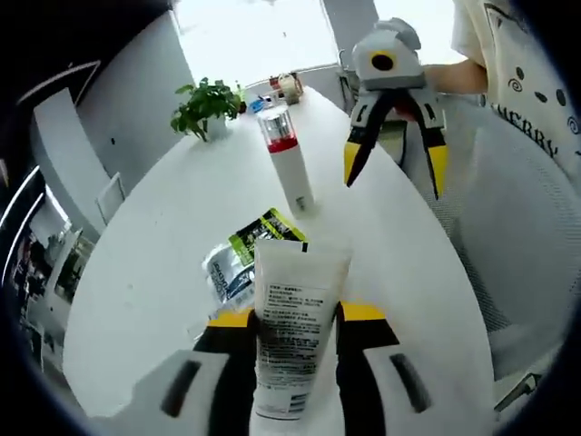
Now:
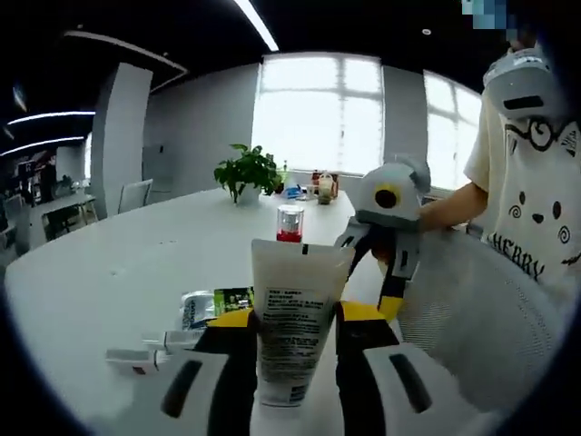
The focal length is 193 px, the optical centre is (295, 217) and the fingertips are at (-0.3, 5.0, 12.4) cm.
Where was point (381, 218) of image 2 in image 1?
[386, 81]
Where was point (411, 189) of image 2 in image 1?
[402, 48]
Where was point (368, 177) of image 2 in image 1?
[358, 48]
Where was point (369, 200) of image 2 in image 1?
[367, 68]
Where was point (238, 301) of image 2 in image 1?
[257, 237]
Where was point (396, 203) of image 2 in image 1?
[393, 63]
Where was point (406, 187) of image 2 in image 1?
[397, 48]
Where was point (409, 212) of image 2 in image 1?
[410, 68]
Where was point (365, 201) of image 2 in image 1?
[364, 70]
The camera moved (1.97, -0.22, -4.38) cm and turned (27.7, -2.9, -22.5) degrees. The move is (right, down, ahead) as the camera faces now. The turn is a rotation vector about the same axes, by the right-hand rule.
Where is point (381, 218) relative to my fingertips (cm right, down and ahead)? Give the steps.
In image 1: (386, 81)
Lens distortion: too large to triangulate
Depth by eye ≈ 20.1 cm
Right of the camera ≈ 9.7 cm
Down from the camera ≈ 0.1 cm
Offset = (right, down, depth) − fingertips = (9.7, 0.1, 20.1) − (-0.3, 5.0, 12.4) = (10.0, -4.9, 7.7) cm
Would the fingertips close on that exact spot? no
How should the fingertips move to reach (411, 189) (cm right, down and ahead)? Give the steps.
In image 1: (402, 48)
Lens distortion: too large to triangulate
Depth by eye ≈ 16.7 cm
Right of the camera ≈ 11.7 cm
Down from the camera ≈ -2.9 cm
Offset = (right, down, depth) − fingertips = (11.7, -2.9, 16.7) − (-0.3, 5.0, 12.4) = (12.0, -7.9, 4.3) cm
Would the fingertips close on that exact spot? no
